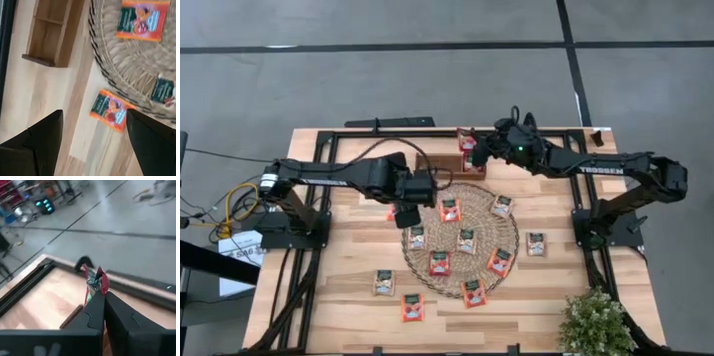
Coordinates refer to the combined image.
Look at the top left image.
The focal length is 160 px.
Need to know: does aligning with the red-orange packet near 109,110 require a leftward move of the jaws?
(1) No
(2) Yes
1
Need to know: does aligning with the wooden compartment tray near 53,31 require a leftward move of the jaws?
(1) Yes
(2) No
1
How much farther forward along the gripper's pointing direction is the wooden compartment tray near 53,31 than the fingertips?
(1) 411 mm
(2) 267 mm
2
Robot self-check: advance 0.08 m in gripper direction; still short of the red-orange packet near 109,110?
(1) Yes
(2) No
1
